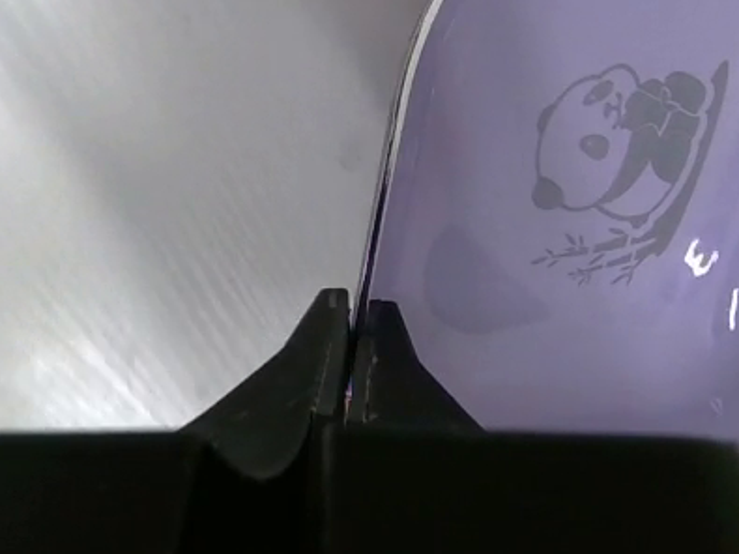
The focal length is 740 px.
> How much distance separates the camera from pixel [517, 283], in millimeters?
206 millimeters
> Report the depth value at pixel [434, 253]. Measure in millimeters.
195 millimeters
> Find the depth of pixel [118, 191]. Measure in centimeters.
19.0 centimeters
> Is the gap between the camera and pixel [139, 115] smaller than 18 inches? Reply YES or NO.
YES
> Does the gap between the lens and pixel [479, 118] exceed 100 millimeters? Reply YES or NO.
YES
